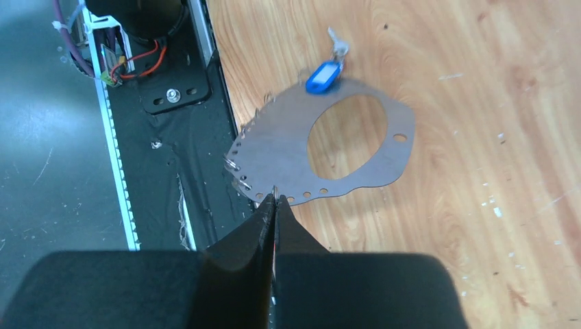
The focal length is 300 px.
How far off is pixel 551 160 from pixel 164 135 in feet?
1.192

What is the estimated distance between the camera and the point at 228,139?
0.292 m

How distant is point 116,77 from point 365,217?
0.926 ft

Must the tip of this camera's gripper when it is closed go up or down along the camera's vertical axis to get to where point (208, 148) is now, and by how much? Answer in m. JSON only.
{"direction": "up", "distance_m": 0.034}

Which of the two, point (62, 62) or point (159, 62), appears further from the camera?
point (62, 62)

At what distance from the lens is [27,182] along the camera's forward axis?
0.303m

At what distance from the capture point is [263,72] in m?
0.295

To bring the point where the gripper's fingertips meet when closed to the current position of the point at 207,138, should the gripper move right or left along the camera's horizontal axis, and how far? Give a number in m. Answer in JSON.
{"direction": "left", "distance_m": 0.074}

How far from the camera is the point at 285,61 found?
294 millimetres

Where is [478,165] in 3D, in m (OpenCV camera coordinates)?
(0.175, 0.002, 0.269)

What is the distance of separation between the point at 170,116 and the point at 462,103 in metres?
0.283

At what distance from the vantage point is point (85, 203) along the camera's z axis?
11.61 inches

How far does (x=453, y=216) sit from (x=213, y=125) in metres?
0.242

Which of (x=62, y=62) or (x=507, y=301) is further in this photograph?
(x=62, y=62)

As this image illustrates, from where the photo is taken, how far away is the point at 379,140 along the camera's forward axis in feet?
0.915

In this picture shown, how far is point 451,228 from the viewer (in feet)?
0.871

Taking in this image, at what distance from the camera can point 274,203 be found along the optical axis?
0.430ft

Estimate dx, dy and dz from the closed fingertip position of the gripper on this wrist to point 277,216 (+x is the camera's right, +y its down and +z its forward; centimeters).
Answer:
(0.2, 0.1, -3.8)

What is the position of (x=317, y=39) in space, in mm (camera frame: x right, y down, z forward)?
(30, -123, 294)

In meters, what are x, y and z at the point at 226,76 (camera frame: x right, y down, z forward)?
(-0.062, -0.087, 0.298)

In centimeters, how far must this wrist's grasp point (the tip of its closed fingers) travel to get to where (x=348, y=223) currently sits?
14.4

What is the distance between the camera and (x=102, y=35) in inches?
12.37

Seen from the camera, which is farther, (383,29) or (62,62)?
(62,62)

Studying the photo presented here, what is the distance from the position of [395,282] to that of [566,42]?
1.207 feet

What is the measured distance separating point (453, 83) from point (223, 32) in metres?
0.233
